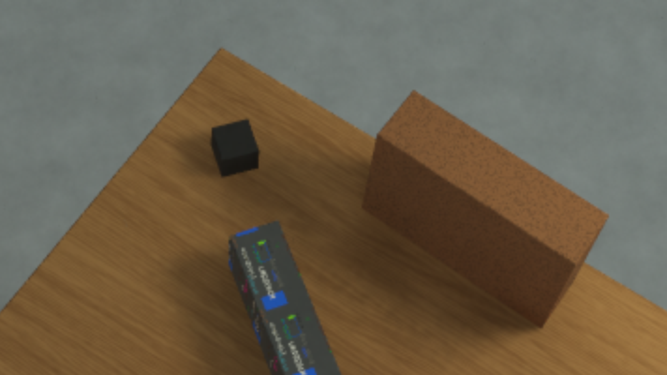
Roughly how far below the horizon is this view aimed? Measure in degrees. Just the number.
63
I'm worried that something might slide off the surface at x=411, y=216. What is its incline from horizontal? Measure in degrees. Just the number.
90
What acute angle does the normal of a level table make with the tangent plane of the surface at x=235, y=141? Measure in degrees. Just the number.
90
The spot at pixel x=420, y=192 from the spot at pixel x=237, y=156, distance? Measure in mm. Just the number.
160
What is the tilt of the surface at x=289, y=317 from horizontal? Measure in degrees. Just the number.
0
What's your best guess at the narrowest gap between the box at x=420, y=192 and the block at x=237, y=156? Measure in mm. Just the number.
92
